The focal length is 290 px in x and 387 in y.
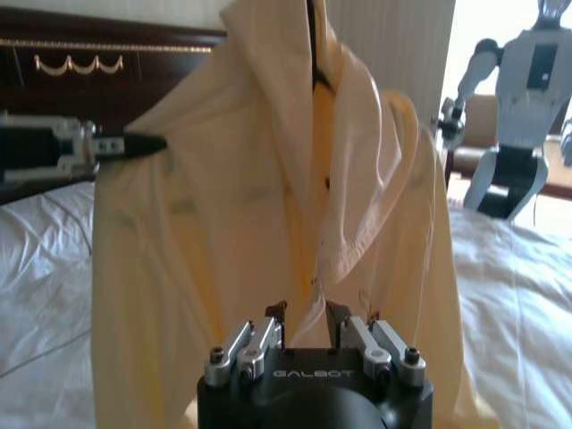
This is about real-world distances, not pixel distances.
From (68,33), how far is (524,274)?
183.6 centimetres

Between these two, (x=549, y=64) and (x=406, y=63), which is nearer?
(x=549, y=64)

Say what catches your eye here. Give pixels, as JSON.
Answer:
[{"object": "clothes hanger", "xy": [312, 45]}]

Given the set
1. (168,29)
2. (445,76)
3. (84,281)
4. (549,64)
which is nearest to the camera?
(84,281)

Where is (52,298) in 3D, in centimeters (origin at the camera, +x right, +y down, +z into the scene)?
(-55.6, 13.8, 68.2)

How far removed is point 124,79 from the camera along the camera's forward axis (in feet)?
4.624

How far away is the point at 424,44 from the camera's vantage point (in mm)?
2869

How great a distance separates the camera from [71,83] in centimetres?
123.4

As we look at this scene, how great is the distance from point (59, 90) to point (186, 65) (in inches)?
25.51

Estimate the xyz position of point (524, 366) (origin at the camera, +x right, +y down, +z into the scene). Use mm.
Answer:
(522, 241, 636)

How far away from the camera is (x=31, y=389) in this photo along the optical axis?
51.7 cm

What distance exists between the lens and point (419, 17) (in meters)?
2.850

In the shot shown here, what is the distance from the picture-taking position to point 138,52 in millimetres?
1439

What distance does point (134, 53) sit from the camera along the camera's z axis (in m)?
1.428

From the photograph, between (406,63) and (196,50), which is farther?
(406,63)

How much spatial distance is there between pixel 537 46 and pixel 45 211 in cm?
201.0

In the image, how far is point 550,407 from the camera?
1.847 ft

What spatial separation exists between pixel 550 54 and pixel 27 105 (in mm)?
2144
